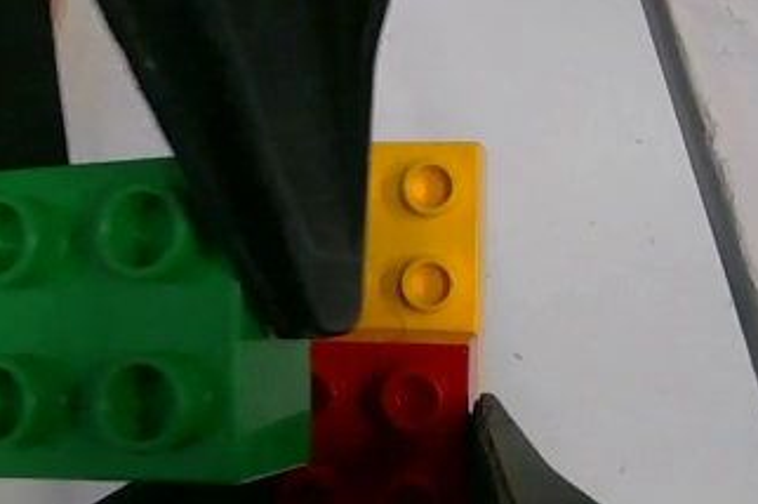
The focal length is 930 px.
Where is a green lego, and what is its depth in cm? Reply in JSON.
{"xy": [118, 361], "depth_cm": 8.6}
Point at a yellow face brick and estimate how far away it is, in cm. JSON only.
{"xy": [422, 283], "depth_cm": 15.3}
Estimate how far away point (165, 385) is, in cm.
8.8
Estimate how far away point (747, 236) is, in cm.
41.2
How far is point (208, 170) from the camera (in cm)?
7.7
